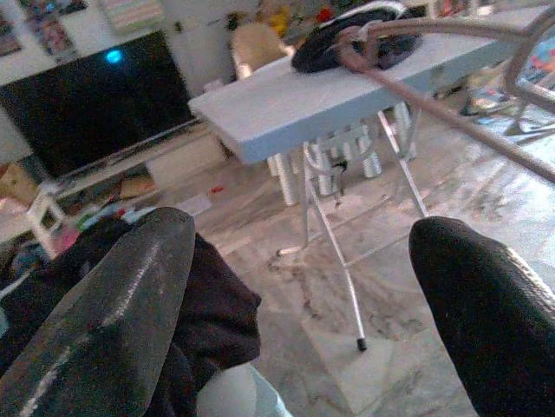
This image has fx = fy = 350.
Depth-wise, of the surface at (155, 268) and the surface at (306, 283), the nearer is the surface at (155, 268).
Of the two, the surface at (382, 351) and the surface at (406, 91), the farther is the surface at (382, 351).
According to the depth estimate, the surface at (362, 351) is 102.1 centimetres from the camera.
